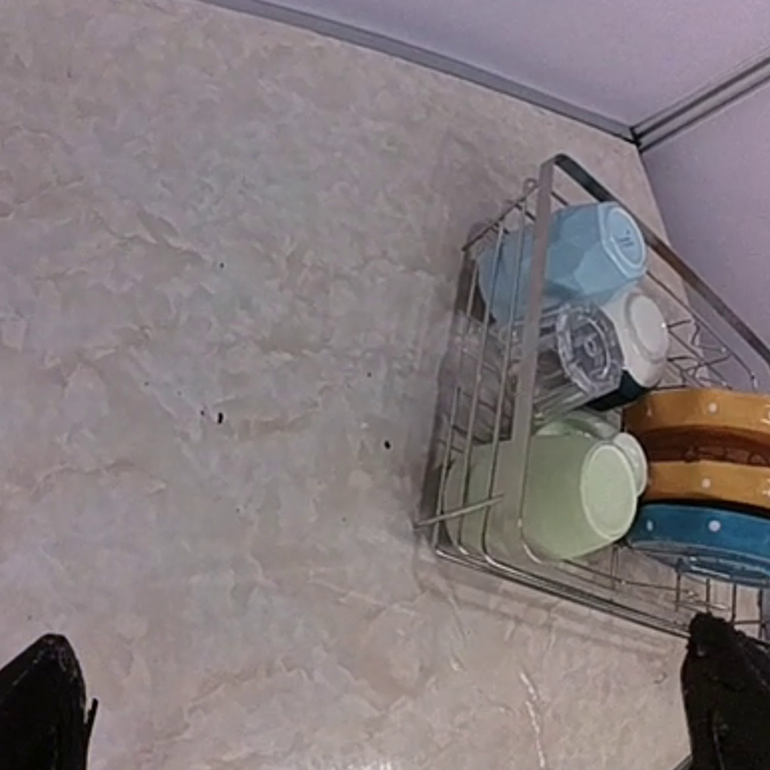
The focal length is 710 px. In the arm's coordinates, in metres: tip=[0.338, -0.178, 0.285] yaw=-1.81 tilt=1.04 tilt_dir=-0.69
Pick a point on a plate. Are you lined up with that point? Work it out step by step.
Plate: pixel (711, 543)
Going straight down, the gripper lands at: (40, 628)
Offset right in the image ≈ 0.396 m
Offset up in the image ≈ 0.049 m
Image right, in the arm's axes = (cos(yaw), sin(yaw)) = (cos(-1.81), sin(-1.81)) = (-0.237, -0.972)
Image up, in the arm's axes = (-sin(yaw), cos(yaw)) = (0.972, -0.237)
Move = offset right * image right + offset up * image up = 0.396 * (-0.237, -0.972) + 0.049 * (0.972, -0.237) = (-0.046, -0.397) m
Target = tip + move = (0.338, -0.178) + (-0.046, -0.397) = (0.292, -0.575) m
Distance to move = sqrt((-0.046)^2 + (-0.397)^2) = 0.400 m
Lined up (within 0.02 m)? 0.400 >= 0.02, so no
